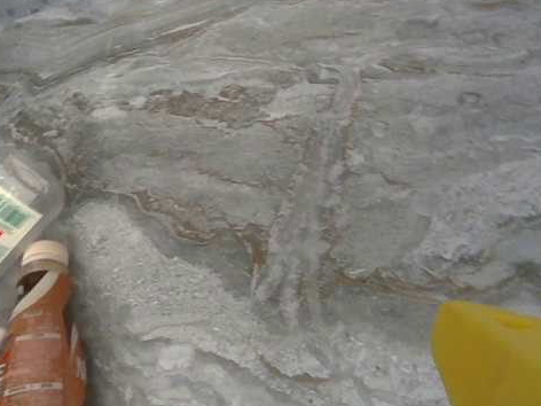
Query: For someone being photographed and looking back at this camera, is the white cap @ (47, 249) on their right or left?
Result: right
Query: When the gripper slides sideways to push the brown bottle @ (37, 387), which side of the gripper leads, left or right, from the camera's view?
Result: left
Query: With x growing to the right, is centre_x minus the brown bottle @ (37, 387)'s x greater than zero?
Result: yes
